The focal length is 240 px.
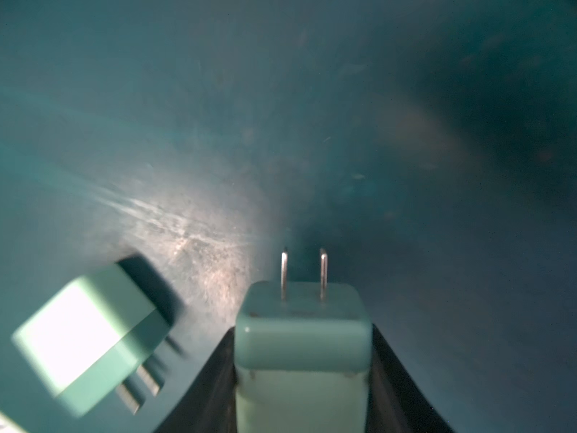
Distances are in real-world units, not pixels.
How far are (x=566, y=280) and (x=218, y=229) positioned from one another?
19.4 centimetres

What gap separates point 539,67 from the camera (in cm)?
12.7

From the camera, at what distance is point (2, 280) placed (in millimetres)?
128

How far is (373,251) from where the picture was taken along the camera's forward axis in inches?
5.17

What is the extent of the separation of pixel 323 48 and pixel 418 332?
15.2 cm

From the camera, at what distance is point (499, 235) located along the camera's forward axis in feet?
0.434

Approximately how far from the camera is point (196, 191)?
12.7cm

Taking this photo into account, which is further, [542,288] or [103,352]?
[542,288]

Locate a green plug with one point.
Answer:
(302, 367)

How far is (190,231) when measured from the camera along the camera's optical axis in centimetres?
12.9

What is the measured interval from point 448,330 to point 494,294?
1.23 inches

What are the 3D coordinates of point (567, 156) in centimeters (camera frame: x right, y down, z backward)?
(15.3, -3.1, -13.0)

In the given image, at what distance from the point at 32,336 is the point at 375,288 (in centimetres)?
16.0

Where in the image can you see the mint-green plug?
[302, 337]

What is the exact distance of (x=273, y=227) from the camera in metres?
0.130

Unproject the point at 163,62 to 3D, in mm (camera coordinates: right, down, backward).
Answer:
(-64, -74, -123)

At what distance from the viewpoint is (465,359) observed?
13.6 centimetres
